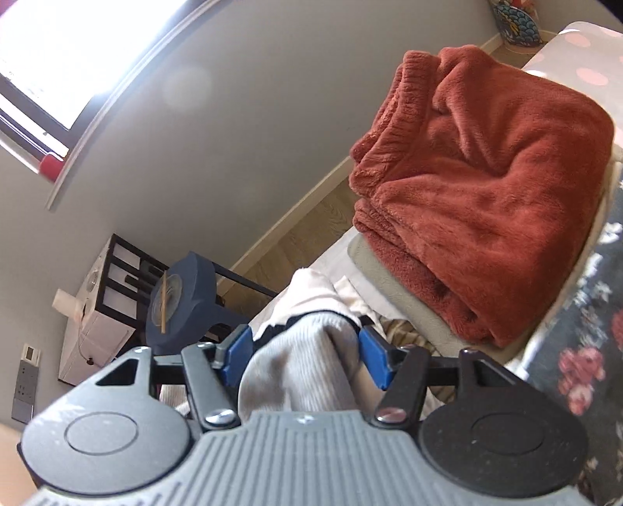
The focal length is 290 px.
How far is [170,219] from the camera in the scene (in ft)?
3.48

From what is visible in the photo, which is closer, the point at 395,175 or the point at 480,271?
the point at 480,271

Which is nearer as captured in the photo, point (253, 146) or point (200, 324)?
point (200, 324)

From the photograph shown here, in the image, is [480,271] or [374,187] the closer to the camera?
[480,271]

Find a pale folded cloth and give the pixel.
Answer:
[393, 280]

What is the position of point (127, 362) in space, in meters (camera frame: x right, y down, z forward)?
(-0.053, 0.030, 0.072)

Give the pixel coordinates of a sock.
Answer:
(300,362)

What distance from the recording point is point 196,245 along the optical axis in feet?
3.88

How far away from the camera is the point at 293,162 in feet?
3.72

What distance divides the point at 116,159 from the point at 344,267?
3.038 feet

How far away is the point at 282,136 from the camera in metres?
1.04

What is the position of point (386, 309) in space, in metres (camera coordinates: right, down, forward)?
(0.084, 0.050, 0.297)

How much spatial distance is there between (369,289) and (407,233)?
0.398 ft

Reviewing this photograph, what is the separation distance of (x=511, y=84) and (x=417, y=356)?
240 mm

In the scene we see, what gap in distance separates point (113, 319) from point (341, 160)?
3.514ft

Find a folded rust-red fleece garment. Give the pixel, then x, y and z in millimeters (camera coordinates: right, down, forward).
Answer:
(487, 183), at (141, -61, 190)

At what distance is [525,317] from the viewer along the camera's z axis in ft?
0.52

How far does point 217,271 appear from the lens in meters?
0.85

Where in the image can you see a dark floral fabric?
[584, 350]

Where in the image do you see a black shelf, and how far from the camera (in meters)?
(117, 273), 0.861 meters

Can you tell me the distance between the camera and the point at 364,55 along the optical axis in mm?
929

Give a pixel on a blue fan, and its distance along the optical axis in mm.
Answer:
(183, 300), 680 mm

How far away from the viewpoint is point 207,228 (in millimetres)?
1160
